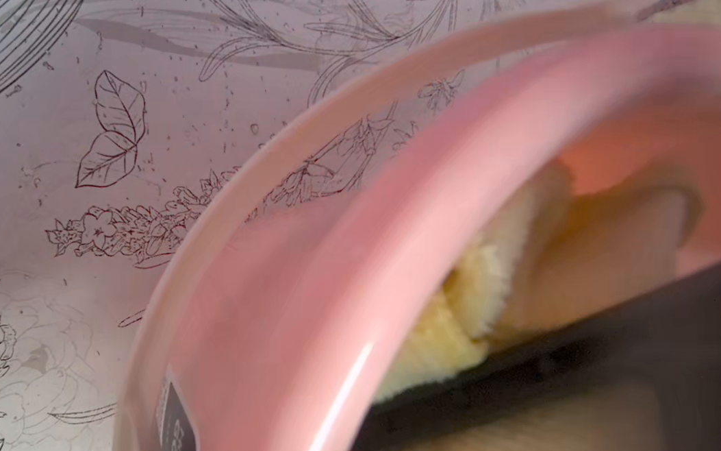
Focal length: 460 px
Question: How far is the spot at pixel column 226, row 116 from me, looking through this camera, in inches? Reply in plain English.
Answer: The range from the camera to the spot at pixel column 226, row 116 is 11.0 inches.

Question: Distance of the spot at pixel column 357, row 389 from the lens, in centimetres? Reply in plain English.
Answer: From the viewpoint of this photo, the spot at pixel column 357, row 389 is 6.2 centimetres away.

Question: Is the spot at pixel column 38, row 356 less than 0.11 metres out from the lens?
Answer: no

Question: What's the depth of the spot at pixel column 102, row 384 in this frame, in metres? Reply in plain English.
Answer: The spot at pixel column 102, row 384 has a depth from the camera of 0.215 metres.

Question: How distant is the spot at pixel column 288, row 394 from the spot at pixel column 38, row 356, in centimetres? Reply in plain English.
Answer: distance from the spot at pixel column 38, row 356 to the spot at pixel column 288, row 394 is roughly 21.4 centimetres

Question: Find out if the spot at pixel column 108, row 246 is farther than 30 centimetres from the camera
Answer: no

